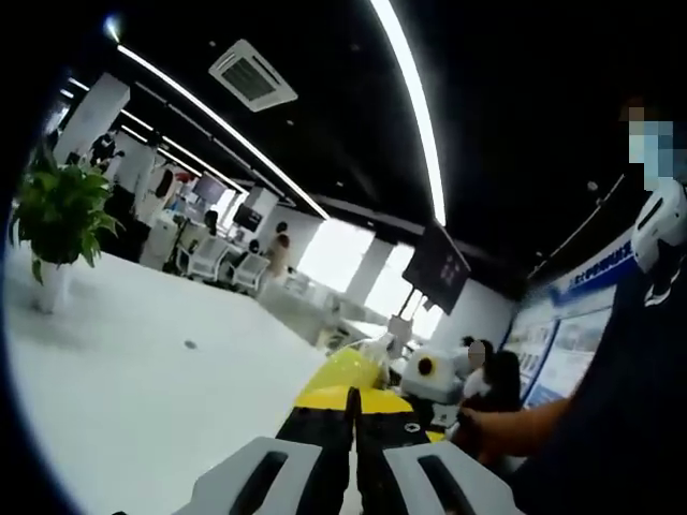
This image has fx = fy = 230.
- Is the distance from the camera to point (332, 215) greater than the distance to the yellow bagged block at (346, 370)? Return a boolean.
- True
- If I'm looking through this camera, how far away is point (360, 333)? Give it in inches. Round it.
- It's 95 in away.
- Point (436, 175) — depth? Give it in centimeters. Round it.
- That's 201 cm.
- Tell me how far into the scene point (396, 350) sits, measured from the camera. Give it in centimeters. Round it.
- Around 125 cm.
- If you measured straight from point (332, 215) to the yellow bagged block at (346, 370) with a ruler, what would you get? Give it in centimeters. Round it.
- Approximately 594 cm.
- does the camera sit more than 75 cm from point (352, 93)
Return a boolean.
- True
